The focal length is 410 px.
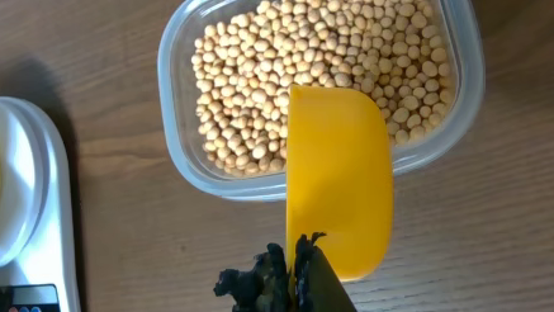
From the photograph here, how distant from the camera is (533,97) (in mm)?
222

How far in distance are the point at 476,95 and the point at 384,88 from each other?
0.155ft

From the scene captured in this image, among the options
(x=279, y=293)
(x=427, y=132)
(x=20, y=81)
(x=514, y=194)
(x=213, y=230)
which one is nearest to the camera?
(x=279, y=293)

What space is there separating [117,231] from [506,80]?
29.2 cm

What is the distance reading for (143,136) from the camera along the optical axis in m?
0.32

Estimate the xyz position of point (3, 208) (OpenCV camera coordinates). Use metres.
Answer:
(-0.213, 0.041, 0.321)

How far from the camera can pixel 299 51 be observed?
0.22 meters

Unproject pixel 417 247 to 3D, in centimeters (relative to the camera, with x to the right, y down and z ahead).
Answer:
(8.2, 5.3, 24.2)

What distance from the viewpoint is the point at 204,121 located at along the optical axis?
234 millimetres

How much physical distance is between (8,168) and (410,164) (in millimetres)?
305

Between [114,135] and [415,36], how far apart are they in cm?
24.4

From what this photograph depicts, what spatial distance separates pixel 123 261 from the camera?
32.3 centimetres

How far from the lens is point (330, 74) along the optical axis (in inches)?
8.46

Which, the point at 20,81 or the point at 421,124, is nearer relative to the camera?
the point at 421,124

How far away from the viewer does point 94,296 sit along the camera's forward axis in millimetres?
333

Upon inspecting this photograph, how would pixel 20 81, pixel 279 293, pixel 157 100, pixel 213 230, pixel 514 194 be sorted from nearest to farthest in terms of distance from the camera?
1. pixel 279 293
2. pixel 514 194
3. pixel 213 230
4. pixel 157 100
5. pixel 20 81

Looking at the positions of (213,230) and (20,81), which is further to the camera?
(20,81)

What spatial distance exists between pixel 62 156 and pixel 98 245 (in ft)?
0.26

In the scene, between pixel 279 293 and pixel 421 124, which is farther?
pixel 421 124

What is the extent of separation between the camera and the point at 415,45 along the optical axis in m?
0.20

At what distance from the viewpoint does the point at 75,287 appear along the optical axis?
1.074 ft

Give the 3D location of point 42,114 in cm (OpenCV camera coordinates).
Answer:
(-19.9, -3.5, 34.7)

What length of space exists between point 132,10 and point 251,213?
0.648ft
